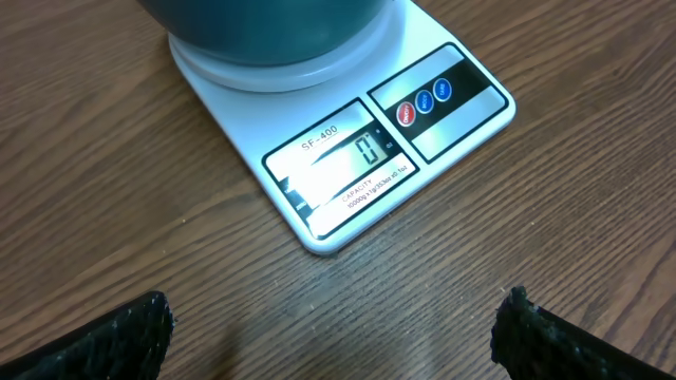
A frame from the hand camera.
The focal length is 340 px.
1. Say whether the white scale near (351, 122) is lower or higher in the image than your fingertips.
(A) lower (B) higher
(B)
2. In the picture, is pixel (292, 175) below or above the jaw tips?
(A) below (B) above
(B)
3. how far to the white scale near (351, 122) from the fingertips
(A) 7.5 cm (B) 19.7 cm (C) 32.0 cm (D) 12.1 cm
(D)
